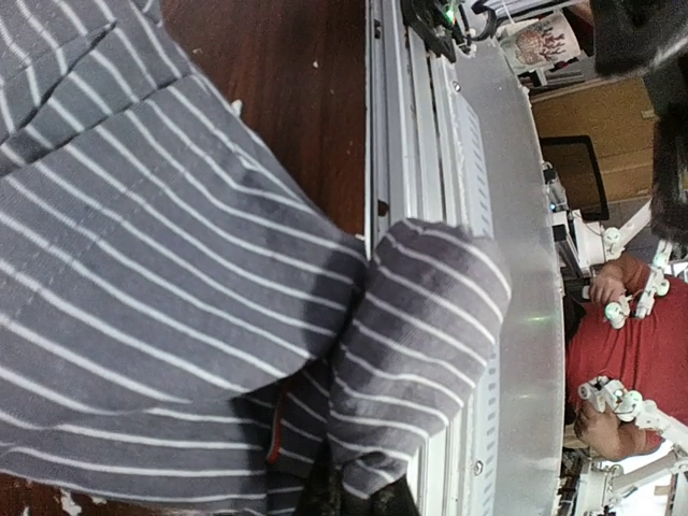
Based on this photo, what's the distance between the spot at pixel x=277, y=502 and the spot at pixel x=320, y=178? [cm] Close to 10.8 cm.
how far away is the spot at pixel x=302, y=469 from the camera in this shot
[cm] 8.7 cm, roughly.
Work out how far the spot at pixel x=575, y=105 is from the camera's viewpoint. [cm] I'd say 227.8 cm.
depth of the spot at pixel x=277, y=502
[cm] 8.3 cm from the camera.
